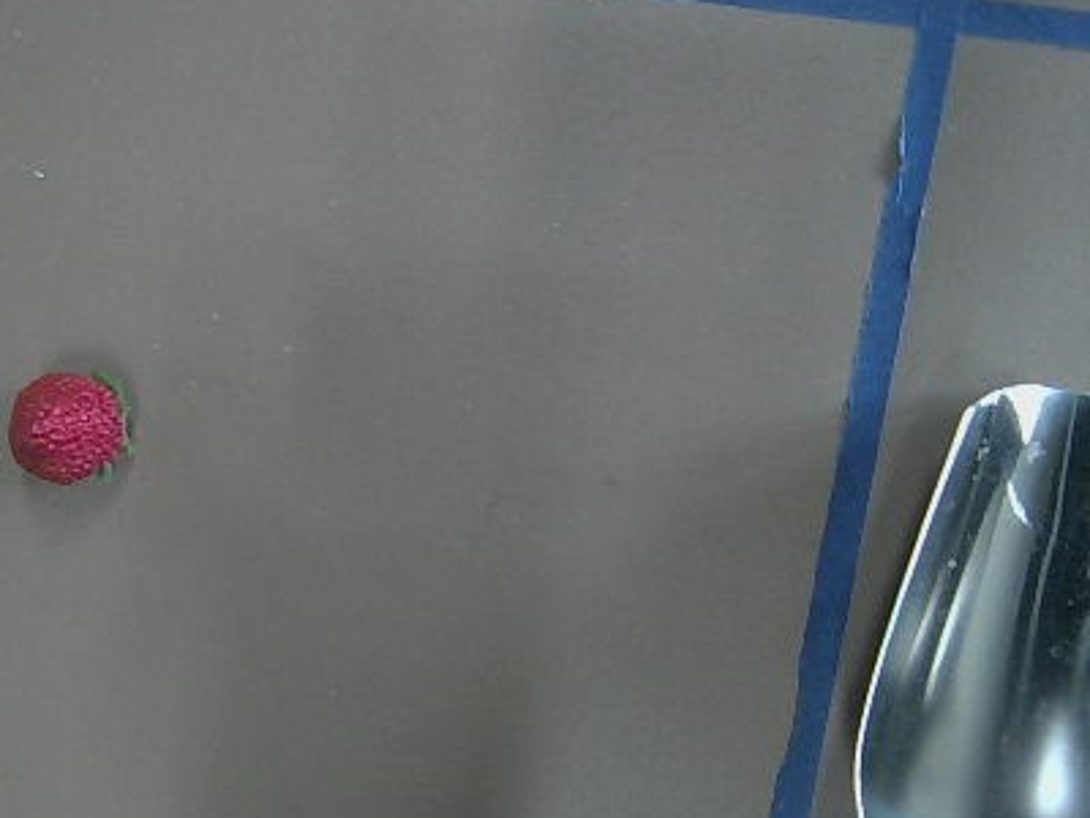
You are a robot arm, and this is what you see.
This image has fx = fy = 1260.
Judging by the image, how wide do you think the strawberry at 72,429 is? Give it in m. 0.032 m.
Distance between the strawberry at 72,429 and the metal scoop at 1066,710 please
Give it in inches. 10.2 in.
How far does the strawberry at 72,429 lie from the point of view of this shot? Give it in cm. 34.2 cm.
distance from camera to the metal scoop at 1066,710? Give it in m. 0.302 m.
